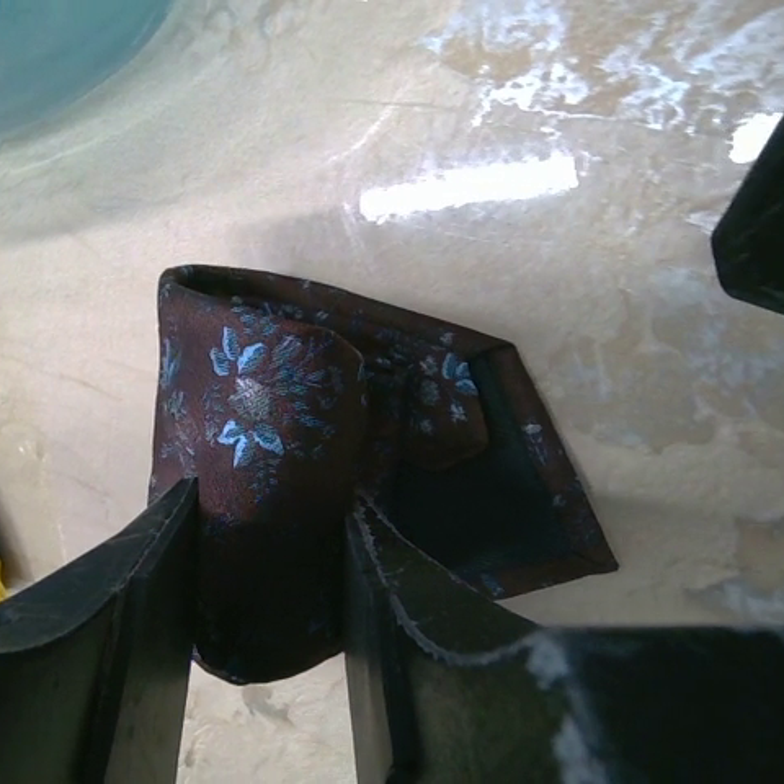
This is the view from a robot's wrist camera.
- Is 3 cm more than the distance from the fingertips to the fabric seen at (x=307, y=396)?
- No.
